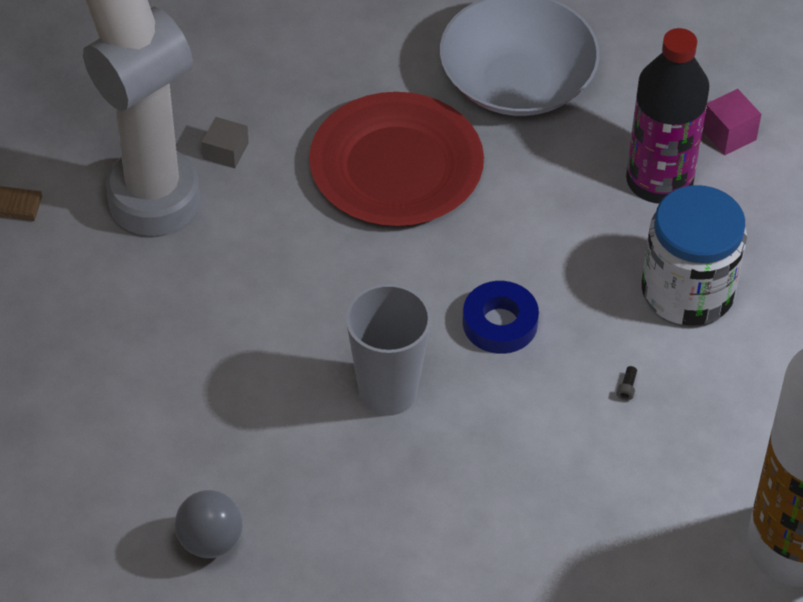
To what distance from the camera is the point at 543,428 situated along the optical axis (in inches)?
83.11

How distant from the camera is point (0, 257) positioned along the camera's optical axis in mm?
2218

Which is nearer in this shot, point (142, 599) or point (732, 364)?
point (142, 599)

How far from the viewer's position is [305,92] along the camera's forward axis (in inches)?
92.21

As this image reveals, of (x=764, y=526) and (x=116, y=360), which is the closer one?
(x=764, y=526)

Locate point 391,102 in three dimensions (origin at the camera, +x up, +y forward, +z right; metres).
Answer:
(0.191, 2.319, -0.010)

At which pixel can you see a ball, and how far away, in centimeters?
(208,523), 198.8 centimeters

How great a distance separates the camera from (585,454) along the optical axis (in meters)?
2.10

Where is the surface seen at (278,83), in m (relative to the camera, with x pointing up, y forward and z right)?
(0.212, 2.349, -0.119)

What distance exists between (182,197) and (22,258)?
0.517 feet

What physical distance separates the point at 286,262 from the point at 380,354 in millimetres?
225

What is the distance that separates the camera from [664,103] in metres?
2.16

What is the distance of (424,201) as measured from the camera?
2251 mm

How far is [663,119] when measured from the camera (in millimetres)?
2169

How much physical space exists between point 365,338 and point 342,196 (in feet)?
0.65

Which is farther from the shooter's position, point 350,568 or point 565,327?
point 565,327

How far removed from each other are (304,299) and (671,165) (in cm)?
35.9

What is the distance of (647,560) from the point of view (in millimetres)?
2032

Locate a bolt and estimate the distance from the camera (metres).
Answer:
[627, 385], 2.120 metres
